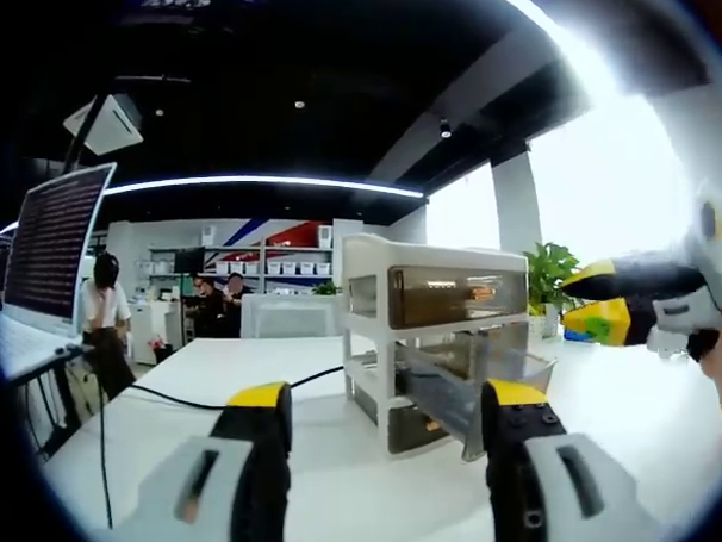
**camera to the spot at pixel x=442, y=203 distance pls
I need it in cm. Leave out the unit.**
391.8

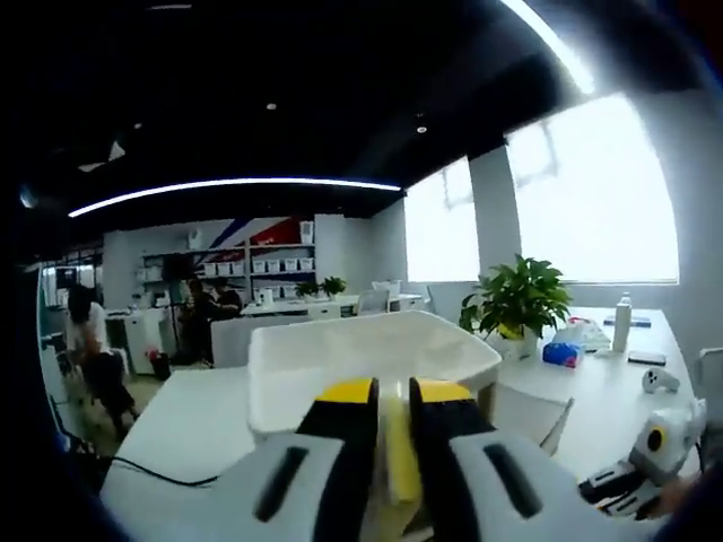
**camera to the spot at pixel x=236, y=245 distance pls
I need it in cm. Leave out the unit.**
421.8

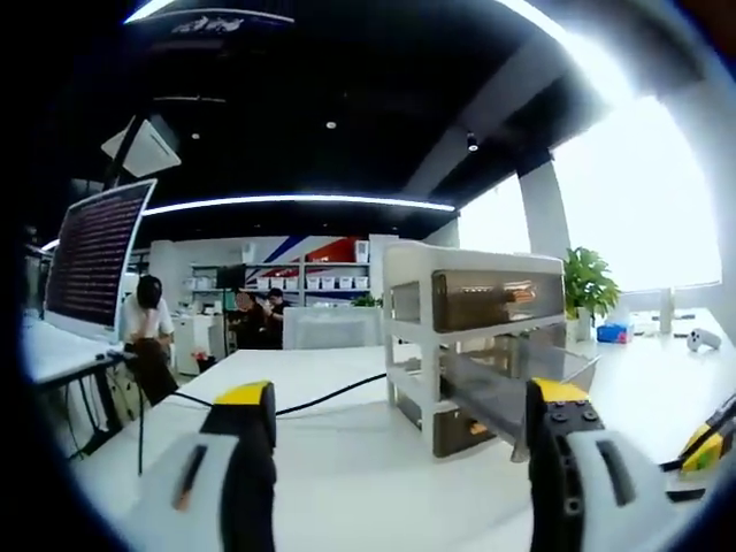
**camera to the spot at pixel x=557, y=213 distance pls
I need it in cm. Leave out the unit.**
216.1

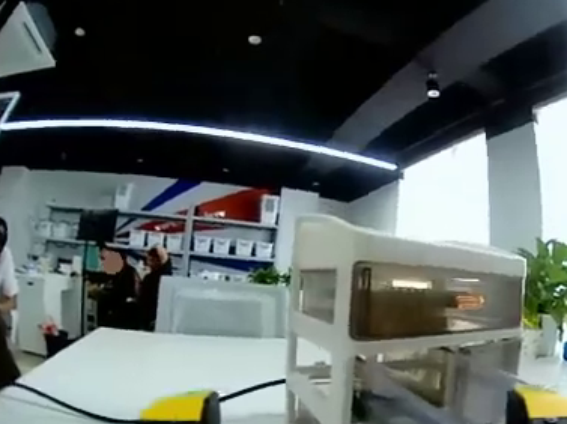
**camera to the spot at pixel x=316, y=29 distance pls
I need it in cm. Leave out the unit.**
234.1

